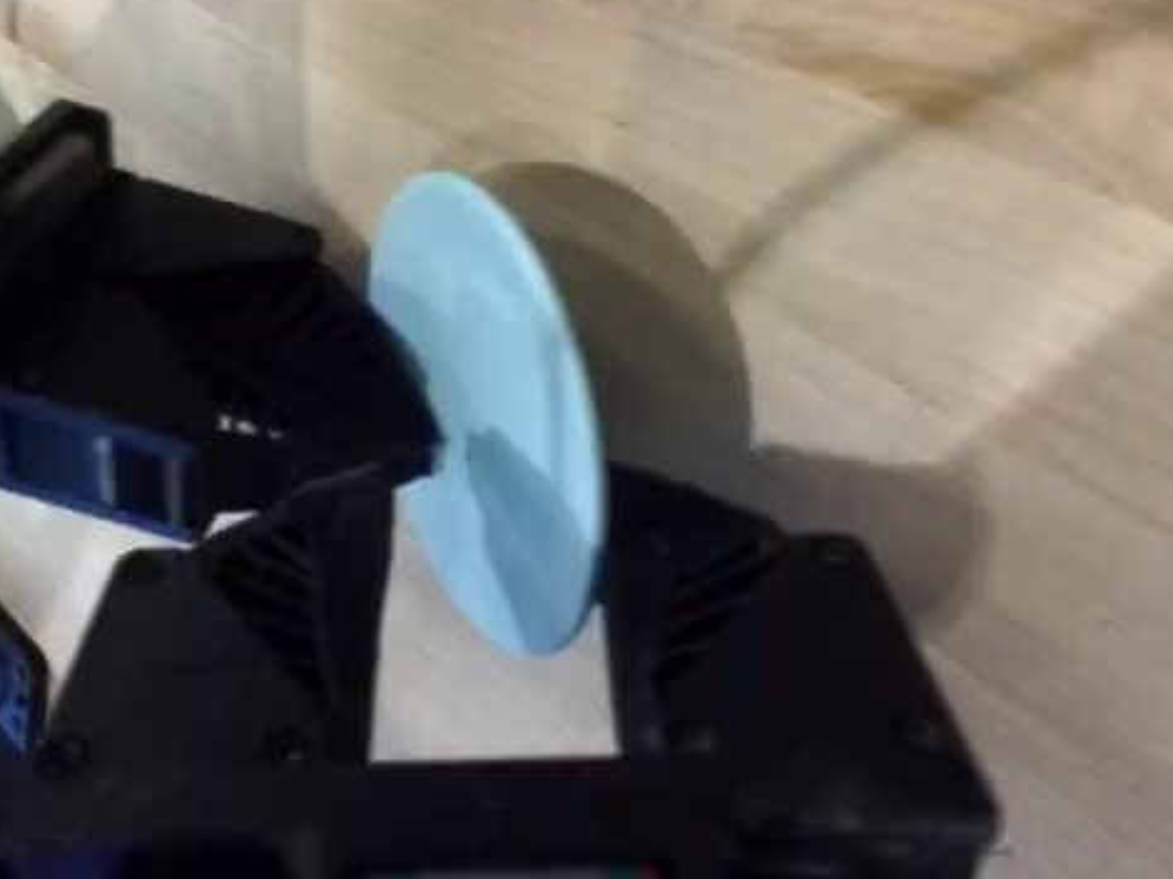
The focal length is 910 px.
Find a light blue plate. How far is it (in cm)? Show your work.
Pixel: (506, 506)
Endpoints: (453, 175), (532, 654)
Apparent size = √((532 − 453)² + (654 − 175)²) = 485 px
Real size ≈ 10.8 cm
Depth = focal length × real size / apparent size = 910 × 10.8 / 485 = 20.3 cm
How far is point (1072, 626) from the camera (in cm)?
17.2
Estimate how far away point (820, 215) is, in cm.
18.1
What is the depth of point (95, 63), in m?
0.312
